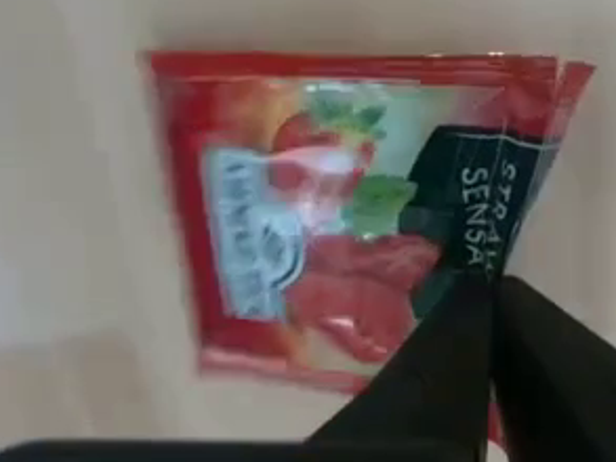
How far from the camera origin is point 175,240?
5.08 inches

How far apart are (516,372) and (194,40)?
0.241ft

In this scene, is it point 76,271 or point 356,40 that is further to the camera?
point 76,271

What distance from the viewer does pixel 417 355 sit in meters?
0.077

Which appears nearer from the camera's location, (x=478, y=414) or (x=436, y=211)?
(x=478, y=414)

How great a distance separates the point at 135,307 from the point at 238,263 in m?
0.023

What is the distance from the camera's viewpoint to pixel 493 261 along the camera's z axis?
11.4 cm

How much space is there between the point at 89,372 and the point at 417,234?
0.072 m

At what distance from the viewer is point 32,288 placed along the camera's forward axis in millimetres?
138

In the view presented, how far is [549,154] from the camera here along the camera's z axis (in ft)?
0.359

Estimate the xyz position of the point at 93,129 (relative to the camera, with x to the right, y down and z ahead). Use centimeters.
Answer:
(-3.6, -1.8, 12.3)

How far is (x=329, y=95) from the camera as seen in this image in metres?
0.112

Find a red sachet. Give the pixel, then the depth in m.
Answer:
(347, 208), 0.118 m

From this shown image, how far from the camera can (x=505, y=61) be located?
10.6 cm

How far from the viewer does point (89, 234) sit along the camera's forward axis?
131mm

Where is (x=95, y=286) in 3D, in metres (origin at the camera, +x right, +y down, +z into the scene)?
(-0.038, 0.010, 0.135)

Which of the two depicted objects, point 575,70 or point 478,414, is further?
point 575,70
